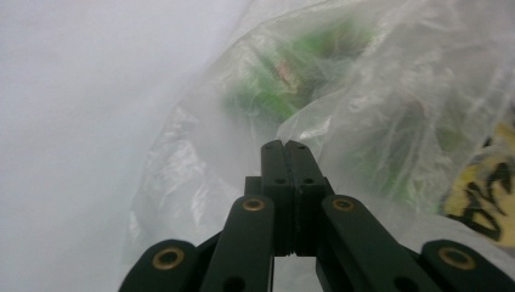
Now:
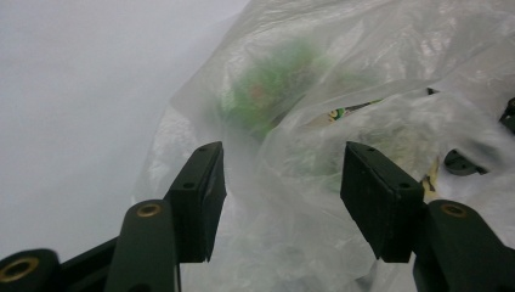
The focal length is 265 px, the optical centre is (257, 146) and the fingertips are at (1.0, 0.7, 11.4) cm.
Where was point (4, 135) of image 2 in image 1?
out of view
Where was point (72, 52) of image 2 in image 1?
[61, 36]
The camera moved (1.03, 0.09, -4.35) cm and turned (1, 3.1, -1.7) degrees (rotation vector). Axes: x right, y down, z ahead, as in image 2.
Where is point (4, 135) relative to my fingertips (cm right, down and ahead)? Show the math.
Same point in image 1: out of view, so can't triangulate
Estimated depth ≈ 18.5 cm
Right of the camera ≈ -17.9 cm
Down from the camera ≈ -0.7 cm
From the fingertips = (right, down, depth) - fingertips = (-17.9, -0.7, 18.5) - (1.0, 0.7, 11.4) = (-18.9, -1.4, 7.1) cm
Between the fingers? no
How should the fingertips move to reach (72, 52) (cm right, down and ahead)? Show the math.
Same point in image 1: (61, 36)
Lens distortion: small
With the camera's turn undone = (61, 36) rotated by (-1, -3.1, 1.7) degrees = (43, 31)
Parallax in x = 43 - 72 = -29 px
Pixels from centre = 43 - 257 = -214 px
Depth = (focal length · move right - pixels from centre · move ahead) / parallax = (265 · 1.03 - (-214) · (-4.35)) / (-29) = (272.95 - 930.9) / (-29) = -657.95 / (-29) = 22.7 cm
Right of the camera ≈ -16.1 cm
Down from the camera ≈ -8.1 cm
From the fingertips = (right, down, depth) - fingertips = (-16.1, -8.1, 22.7) - (1.0, 0.7, 11.4) = (-17.1, -8.8, 11.3) cm
Between the fingers? no
